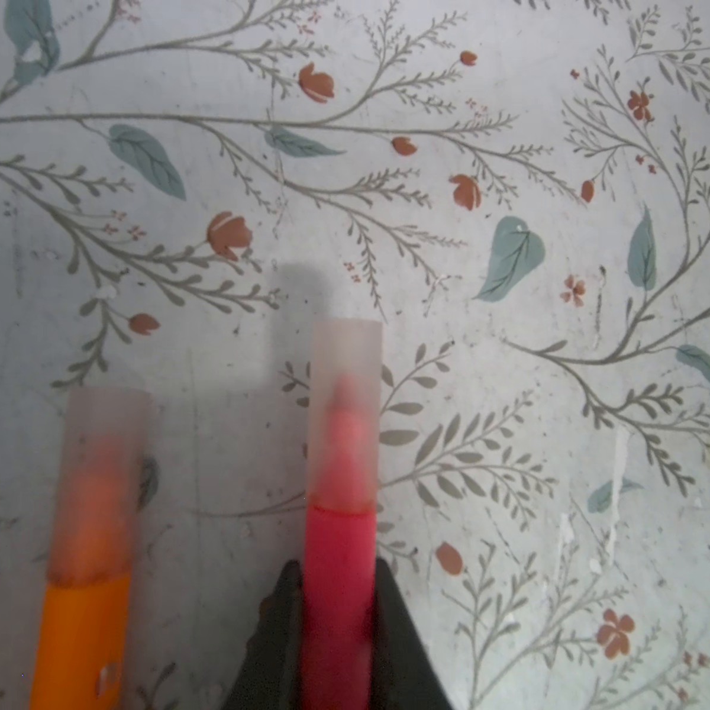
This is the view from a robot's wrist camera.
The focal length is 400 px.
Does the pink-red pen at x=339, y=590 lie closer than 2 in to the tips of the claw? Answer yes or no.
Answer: Yes.
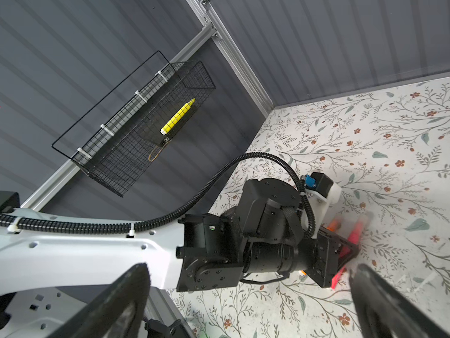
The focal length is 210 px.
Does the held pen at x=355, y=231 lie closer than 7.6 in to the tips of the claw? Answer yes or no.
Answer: No.
